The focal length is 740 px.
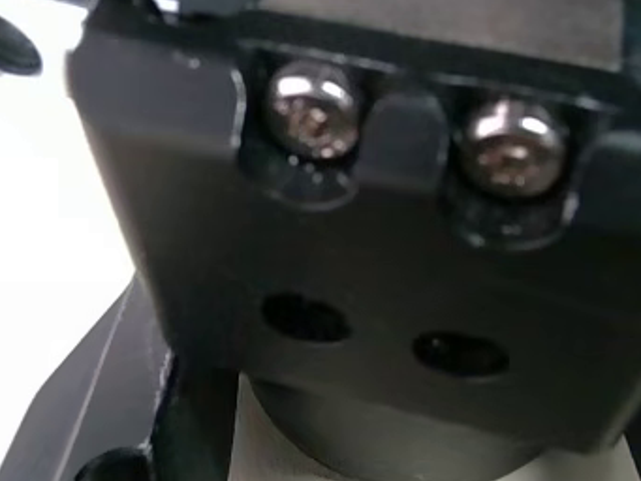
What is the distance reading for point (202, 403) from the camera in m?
0.072

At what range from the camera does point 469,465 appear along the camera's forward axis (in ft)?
0.263

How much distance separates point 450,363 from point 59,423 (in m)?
0.033

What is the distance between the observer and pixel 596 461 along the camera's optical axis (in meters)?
0.090

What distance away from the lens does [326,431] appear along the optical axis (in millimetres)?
76

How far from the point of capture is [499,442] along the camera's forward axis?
72mm

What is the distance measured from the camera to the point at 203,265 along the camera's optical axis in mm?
52

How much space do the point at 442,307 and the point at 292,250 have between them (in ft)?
0.035

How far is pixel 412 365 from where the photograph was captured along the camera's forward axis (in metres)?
0.054

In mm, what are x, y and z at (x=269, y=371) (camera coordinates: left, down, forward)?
(4, 10, 60)

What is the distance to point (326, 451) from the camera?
8.3 cm

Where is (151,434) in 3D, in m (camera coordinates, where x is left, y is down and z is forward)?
(0.014, 0.016, 0.062)

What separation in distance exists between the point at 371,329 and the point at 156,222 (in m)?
0.016

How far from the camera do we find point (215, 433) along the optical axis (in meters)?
0.075

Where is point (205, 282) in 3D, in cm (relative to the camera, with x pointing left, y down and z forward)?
(0.8, 0.3, 5.4)
